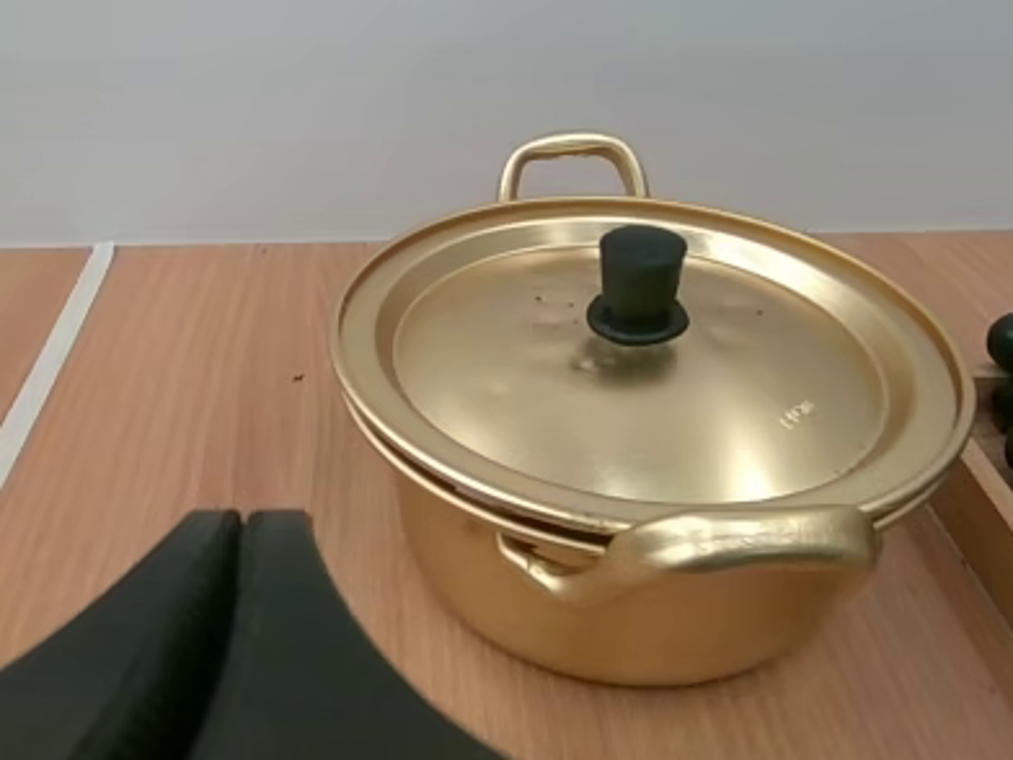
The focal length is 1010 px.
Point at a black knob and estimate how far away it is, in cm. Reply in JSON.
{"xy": [637, 283], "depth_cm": 26.5}
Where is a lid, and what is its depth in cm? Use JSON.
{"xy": [554, 365], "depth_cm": 26.8}
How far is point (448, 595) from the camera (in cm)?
28.4
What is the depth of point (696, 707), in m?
0.263
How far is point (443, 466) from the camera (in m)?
0.239
